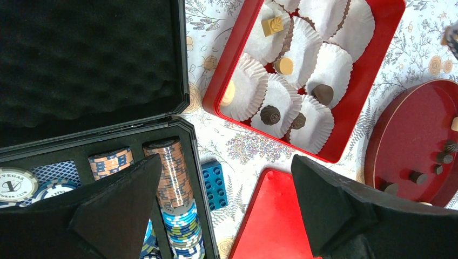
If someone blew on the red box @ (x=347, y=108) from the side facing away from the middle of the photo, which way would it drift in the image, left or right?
left

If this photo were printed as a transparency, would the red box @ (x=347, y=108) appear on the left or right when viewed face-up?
right

